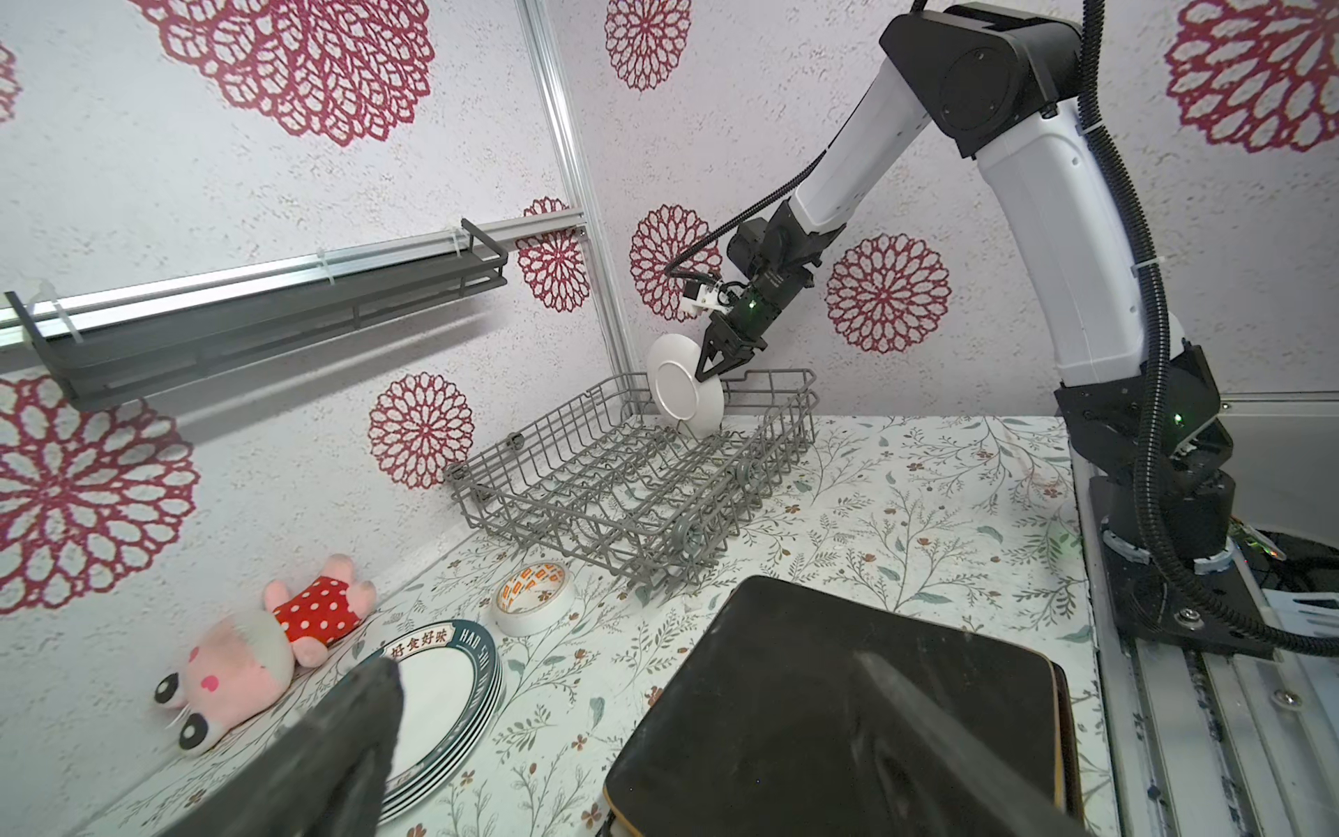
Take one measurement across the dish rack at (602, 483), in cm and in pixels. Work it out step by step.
Physical span ≈ 52.0 cm
Edges: (450, 485), (783, 477)
Apparent span = √((783 − 450)² + (485 − 477)²) = 333 px
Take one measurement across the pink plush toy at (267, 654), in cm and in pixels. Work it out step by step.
Physical span ≈ 9.3 cm
Edges: (237, 614), (289, 683)
Apparent span = √((289 − 237)² + (683 − 614)²) = 86 px
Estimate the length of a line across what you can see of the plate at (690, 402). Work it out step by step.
Physical span ≈ 16.9 cm
Edges: (656, 341), (713, 432)
Apparent span = √((713 − 656)² + (432 − 341)²) = 107 px
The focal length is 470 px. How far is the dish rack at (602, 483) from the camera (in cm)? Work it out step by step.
Distance = focal length × physical span / apparent span = 470 × 52.0 / 333 = 73.4 cm
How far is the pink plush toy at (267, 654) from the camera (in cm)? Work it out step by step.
Distance = focal length × physical span / apparent span = 470 × 9.3 / 86 = 50.8 cm
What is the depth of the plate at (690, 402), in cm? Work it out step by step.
Distance = focal length × physical span / apparent span = 470 × 16.9 / 107 = 74.2 cm
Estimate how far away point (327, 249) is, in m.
0.63
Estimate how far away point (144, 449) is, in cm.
50.2
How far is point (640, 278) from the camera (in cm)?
97.1
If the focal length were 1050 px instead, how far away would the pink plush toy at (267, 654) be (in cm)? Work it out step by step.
Distance = focal length × physical span / apparent span = 1050 × 9.3 / 86 = 113.5 cm
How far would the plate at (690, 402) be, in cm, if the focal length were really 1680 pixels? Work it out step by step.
Distance = focal length × physical span / apparent span = 1680 × 16.9 / 107 = 265.3 cm
